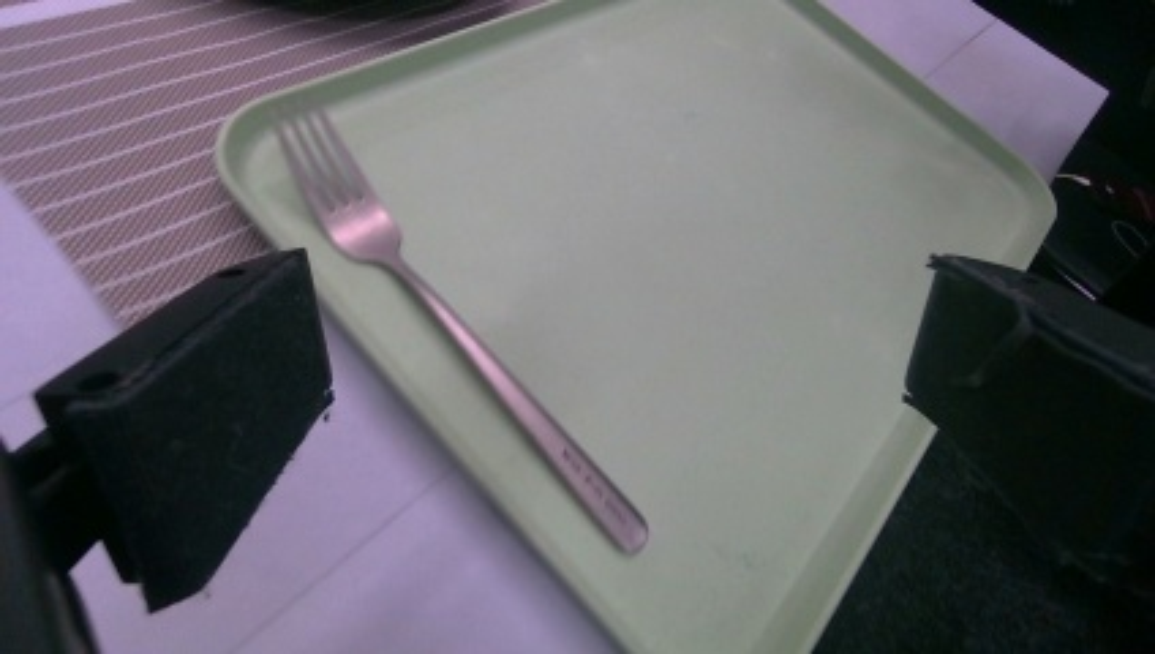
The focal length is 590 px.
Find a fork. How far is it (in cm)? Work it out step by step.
Pixel: (464, 339)
Opposite edges: (283, 122), (623, 552)
Apparent size = sqrt((623 - 283)**2 + (552 - 122)**2) = 548 px
Actual size ~ 20.2 cm
Distance = focal length * actual size / apparent size = 590 * 20.2 / 548 = 21.7 cm
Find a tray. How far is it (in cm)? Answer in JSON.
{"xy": [736, 175], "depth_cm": 29.3}
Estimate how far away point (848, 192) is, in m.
0.312
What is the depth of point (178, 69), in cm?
23.2
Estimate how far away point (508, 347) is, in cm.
21.0
